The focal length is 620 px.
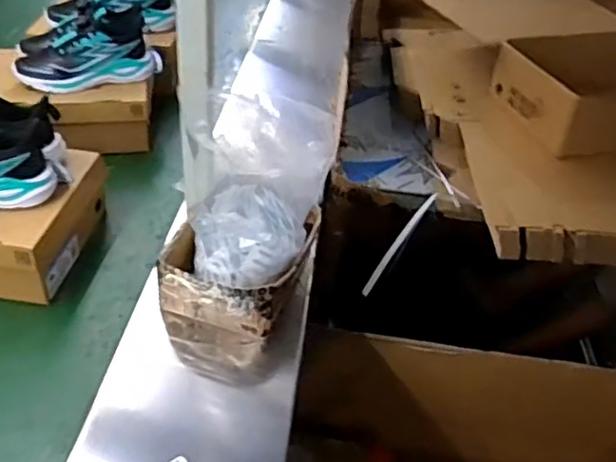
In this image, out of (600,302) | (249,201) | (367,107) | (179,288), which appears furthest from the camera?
(600,302)

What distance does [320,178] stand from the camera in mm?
1139

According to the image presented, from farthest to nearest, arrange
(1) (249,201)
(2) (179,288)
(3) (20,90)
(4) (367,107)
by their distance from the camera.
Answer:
(4) (367,107) → (3) (20,90) → (1) (249,201) → (2) (179,288)

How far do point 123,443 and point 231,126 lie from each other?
86.4cm

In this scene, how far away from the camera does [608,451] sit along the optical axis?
3.780 ft

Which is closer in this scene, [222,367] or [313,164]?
[222,367]

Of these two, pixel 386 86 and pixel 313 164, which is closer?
pixel 313 164

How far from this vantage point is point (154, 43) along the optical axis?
118.7cm

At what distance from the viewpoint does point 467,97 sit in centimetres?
125.0

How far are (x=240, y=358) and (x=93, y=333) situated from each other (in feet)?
0.707

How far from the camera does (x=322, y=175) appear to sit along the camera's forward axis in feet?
3.732

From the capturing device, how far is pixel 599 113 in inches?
39.74

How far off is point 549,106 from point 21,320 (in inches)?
36.50

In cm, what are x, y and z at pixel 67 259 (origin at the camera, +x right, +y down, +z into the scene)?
(-36.0, 4.3, 91.3)

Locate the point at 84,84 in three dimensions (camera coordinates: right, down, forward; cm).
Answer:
(-41.0, -26.9, 111.7)

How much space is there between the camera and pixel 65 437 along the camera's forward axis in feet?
2.305

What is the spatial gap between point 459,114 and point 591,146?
0.277 metres

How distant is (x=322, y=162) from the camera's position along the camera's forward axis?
114.5cm

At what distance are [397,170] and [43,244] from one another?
638 mm

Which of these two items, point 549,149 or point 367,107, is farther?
point 367,107

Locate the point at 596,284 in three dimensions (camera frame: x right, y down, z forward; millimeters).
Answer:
(675, 126, 1469)

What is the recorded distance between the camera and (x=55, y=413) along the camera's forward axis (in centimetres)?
74.9

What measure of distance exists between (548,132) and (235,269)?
637 mm
